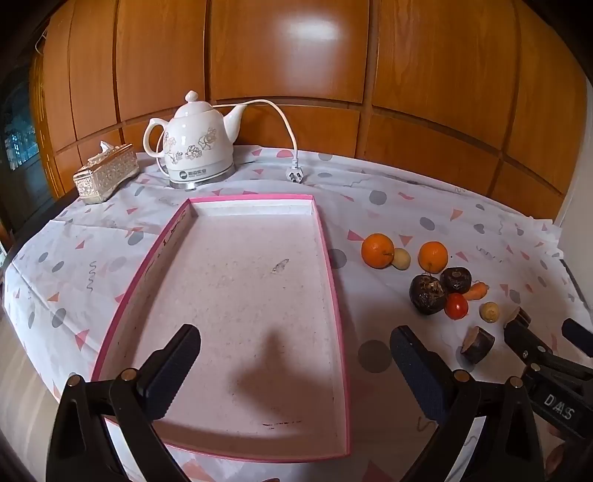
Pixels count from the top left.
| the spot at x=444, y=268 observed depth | 26.7 centimeters. |
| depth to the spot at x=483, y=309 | 19.8 centimeters. |
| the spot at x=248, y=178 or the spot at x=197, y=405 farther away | The spot at x=248, y=178. |
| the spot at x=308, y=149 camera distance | 50.0 centimeters. |
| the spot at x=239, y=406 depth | 13.6 centimeters. |
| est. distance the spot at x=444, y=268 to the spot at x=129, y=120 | 90.8 centimeters. |
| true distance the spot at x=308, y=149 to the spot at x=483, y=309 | 48.0 centimeters. |
